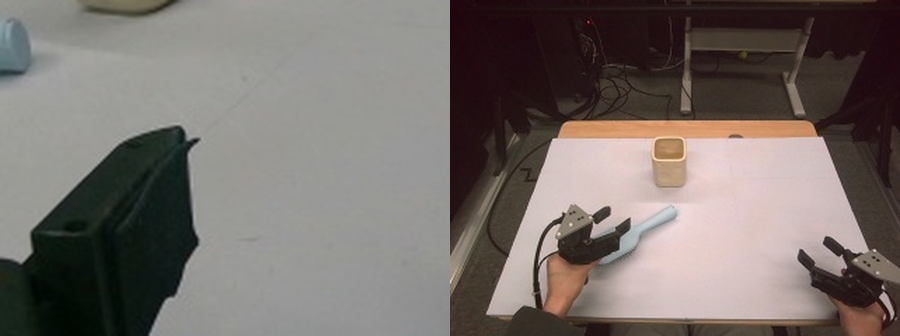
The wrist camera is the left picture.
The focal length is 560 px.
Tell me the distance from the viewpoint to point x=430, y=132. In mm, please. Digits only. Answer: 227
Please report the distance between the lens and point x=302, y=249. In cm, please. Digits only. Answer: 19
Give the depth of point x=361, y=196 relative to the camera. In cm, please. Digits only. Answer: 20
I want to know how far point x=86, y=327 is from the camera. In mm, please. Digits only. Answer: 75
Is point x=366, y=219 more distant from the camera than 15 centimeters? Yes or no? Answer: yes
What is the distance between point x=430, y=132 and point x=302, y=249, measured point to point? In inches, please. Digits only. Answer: 3
